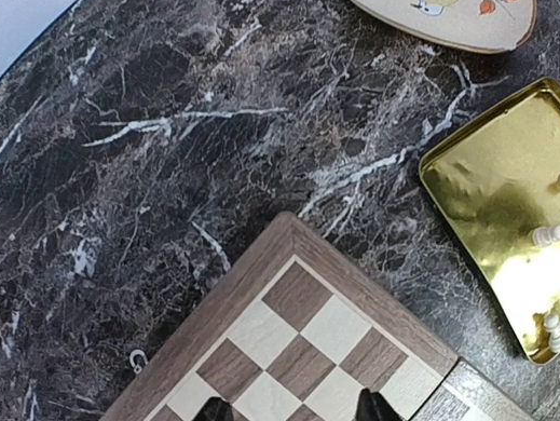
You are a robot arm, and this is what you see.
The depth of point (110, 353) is 23.8 cm.
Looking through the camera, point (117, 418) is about 20.3 cm away.
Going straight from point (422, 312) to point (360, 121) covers 14.2 cm.
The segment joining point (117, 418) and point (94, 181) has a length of 17.7 cm.
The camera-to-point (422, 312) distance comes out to 22.8 cm.
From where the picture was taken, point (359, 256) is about 24.0 cm away.
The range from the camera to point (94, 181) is 26.9 cm.
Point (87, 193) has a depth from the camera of 26.7 cm.
